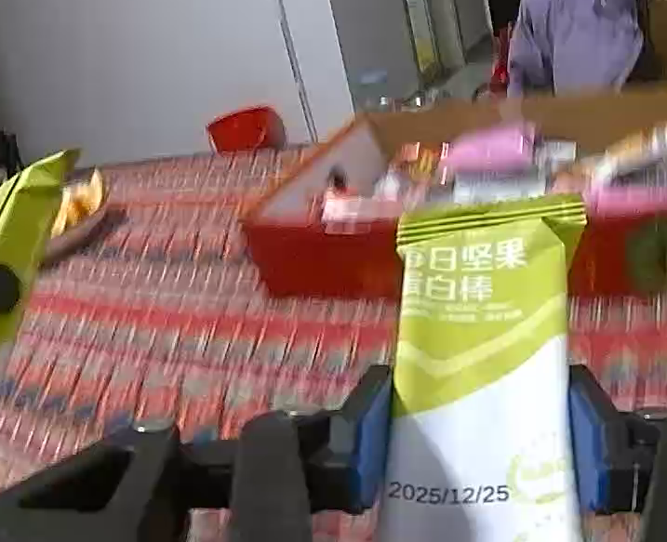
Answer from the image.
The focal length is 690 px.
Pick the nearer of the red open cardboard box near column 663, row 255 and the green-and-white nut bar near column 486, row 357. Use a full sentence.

Of the red open cardboard box near column 663, row 255 and the green-and-white nut bar near column 486, row 357, the camera is closer to the green-and-white nut bar.

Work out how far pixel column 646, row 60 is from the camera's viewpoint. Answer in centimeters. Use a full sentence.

In camera coordinates, pixel column 646, row 60 has a depth of 112.5 cm.

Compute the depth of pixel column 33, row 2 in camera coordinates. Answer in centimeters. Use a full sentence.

The camera is separated from pixel column 33, row 2 by 353.5 cm.

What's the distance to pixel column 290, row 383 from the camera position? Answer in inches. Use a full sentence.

The distance from the camera to pixel column 290, row 383 is 16.4 in.

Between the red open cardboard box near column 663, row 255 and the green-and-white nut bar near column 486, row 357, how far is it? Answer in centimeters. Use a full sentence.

The real-world distance between the green-and-white nut bar near column 486, row 357 and the red open cardboard box near column 663, row 255 is approximately 27.2 cm.

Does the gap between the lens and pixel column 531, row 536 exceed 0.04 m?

Yes

